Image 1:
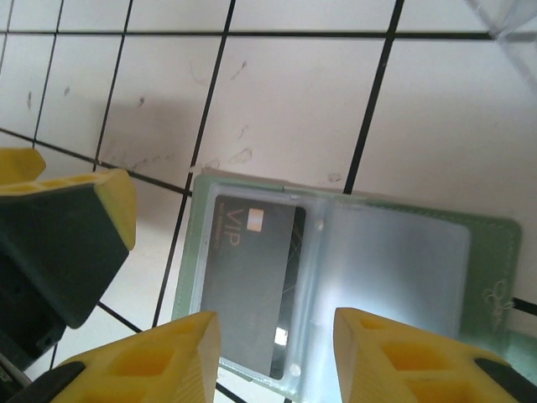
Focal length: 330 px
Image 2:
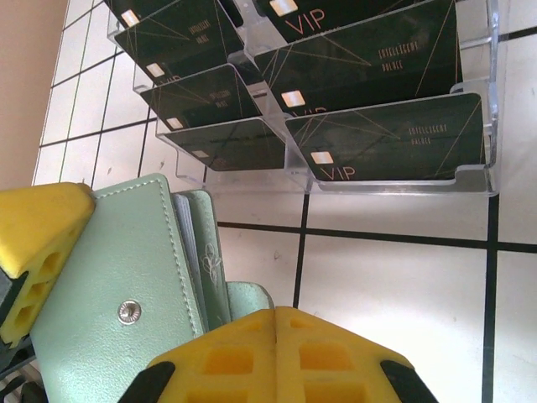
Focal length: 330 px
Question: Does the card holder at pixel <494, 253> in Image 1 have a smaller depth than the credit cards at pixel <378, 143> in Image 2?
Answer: yes

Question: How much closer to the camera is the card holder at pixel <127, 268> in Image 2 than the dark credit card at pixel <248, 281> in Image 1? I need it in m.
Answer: 0.049

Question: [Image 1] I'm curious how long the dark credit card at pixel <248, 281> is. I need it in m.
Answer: 0.088

